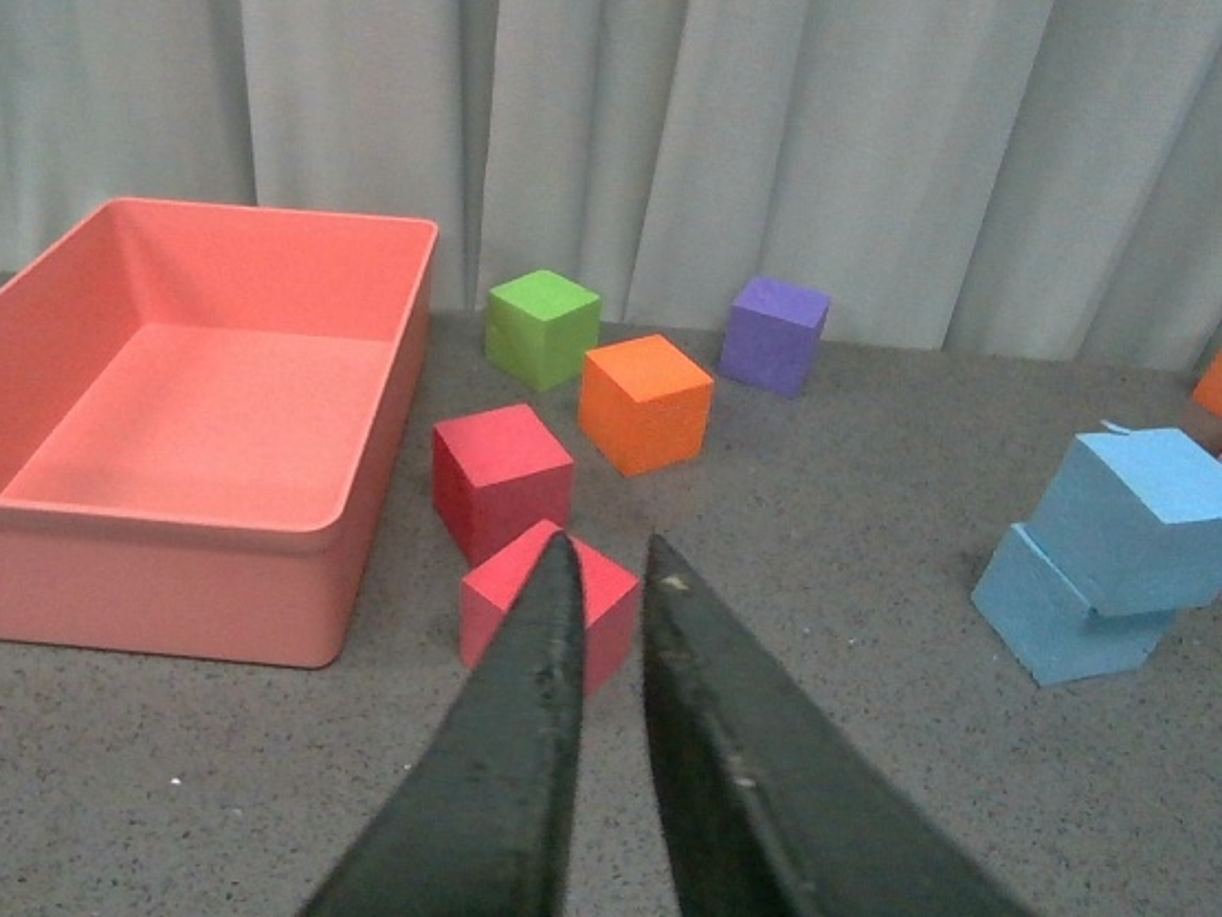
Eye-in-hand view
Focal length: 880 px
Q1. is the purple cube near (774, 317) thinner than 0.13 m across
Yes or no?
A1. Yes.

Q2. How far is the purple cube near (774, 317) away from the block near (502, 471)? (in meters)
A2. 0.268 m.

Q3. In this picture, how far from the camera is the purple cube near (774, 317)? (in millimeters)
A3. 626 mm.

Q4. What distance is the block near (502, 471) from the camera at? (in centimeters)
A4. 46.7 cm.

